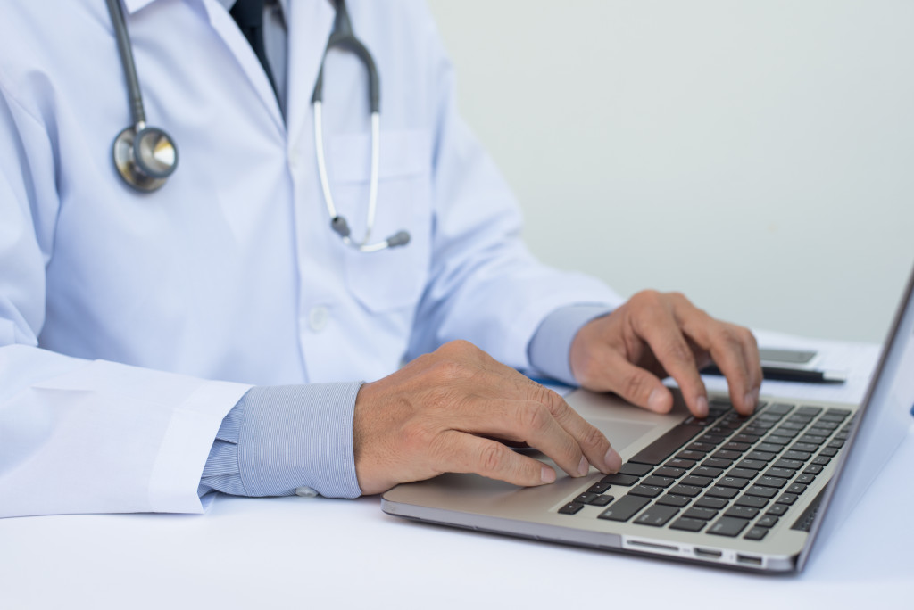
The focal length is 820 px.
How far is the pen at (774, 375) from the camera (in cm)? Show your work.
Opposite edges: (704, 368), (845, 378)
True size across the view ≈ 17.6 cm
Size in pixels = √((845 - 704)² + (378 - 368)²) = 141 px
Distance from the camera = focal length · true size / size in pixels = 820 · 17.6 / 141 = 102.4 cm
